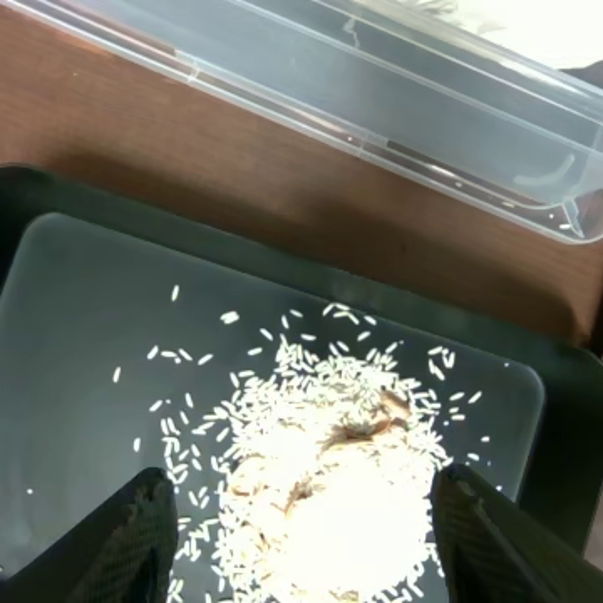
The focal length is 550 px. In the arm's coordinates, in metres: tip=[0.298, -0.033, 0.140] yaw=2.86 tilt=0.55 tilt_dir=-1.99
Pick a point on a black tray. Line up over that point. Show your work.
Black tray: pixel (20, 334)
Spot straight below the gripper: (269, 407)
Gap right in the image ≈ -0.109 m
Gap up in the image ≈ 0.031 m
Image right, in the arm's axes = (cos(yaw), sin(yaw)) = (cos(2.86), sin(2.86)) = (-0.961, 0.278)
Image up, in the arm's axes = (-sin(yaw), cos(yaw)) = (-0.278, -0.961)
Move = gap right · image right + gap up · image up = -0.109 · (-0.961, 0.278) + 0.031 · (-0.278, -0.961) = (0.096, -0.060) m
New position = tip + move = (0.298, -0.033) + (0.096, -0.060) = (0.394, -0.093) m
Length of the move = √(0.096² + (-0.060)²) = 0.113 m
Already lined up (within 0.02 m)? 0.113 ≥ 0.02, so no
